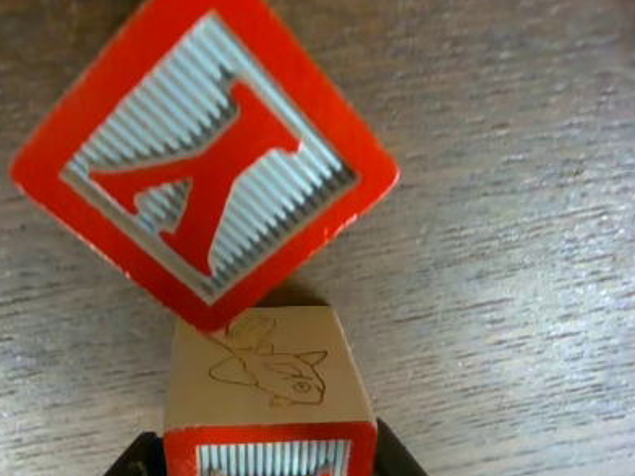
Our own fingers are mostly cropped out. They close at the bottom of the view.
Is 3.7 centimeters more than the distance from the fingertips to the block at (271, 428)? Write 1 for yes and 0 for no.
1
